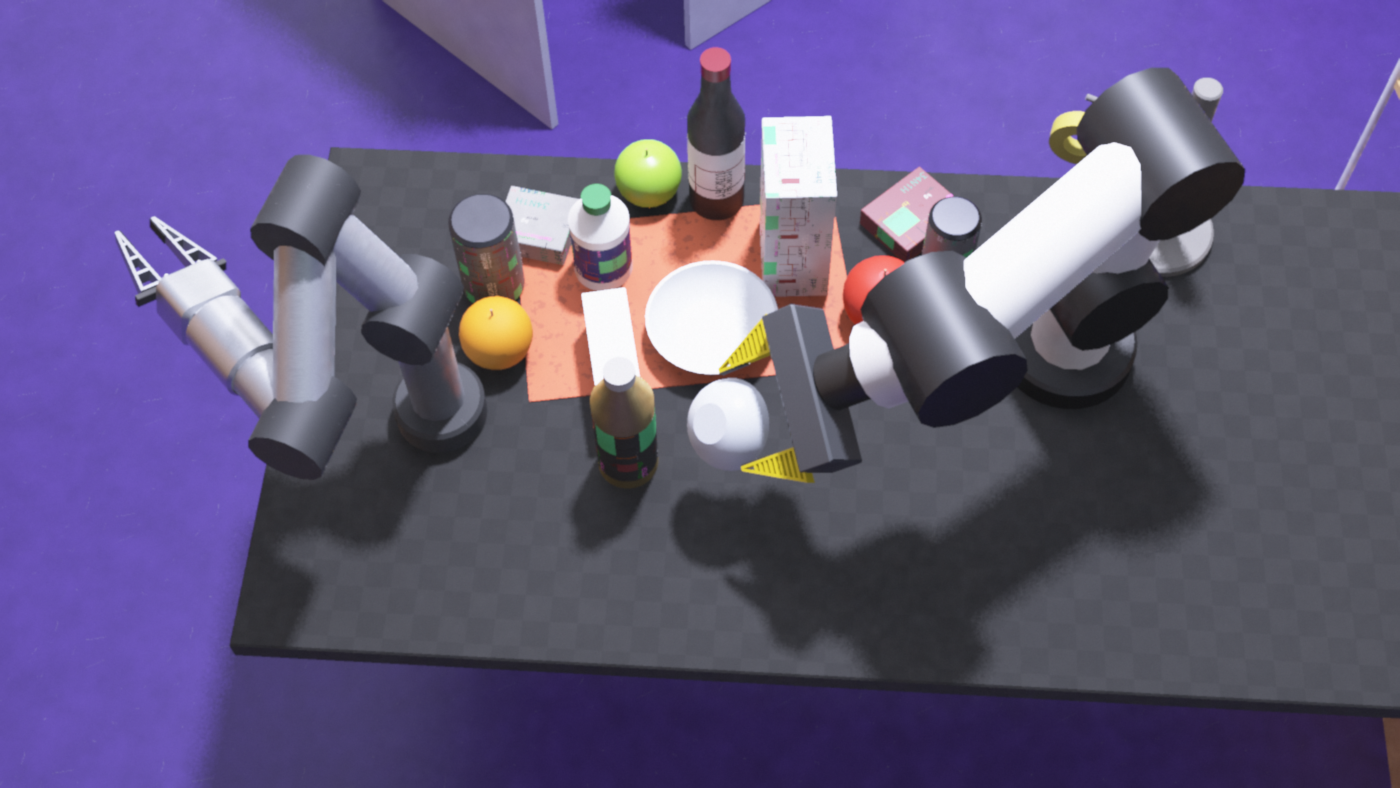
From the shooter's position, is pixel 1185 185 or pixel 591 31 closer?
pixel 1185 185

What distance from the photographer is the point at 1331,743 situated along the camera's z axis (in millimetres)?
2323

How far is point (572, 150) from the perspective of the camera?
280.8 cm

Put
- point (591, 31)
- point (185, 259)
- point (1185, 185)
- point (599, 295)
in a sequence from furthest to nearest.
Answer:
point (591, 31)
point (599, 295)
point (185, 259)
point (1185, 185)

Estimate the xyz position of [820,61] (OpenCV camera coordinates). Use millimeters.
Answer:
(193, -531, 2888)

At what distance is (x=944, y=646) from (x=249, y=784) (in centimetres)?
104.3

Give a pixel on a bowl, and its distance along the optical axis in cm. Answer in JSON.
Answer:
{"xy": [728, 424], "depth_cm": 166.7}

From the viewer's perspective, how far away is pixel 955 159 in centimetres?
278.9

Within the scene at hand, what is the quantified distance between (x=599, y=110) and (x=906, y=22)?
1.714 ft

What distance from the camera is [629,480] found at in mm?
1784

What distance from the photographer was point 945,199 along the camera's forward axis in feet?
5.92

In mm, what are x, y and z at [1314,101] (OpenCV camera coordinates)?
(964, -459, 2835)

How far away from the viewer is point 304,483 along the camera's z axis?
1807mm

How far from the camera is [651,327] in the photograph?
6.096ft

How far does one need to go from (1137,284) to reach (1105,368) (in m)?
0.17

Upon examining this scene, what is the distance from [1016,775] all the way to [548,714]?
23.92 inches

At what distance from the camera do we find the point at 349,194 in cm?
157.8

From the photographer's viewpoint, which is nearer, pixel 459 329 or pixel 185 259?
pixel 185 259
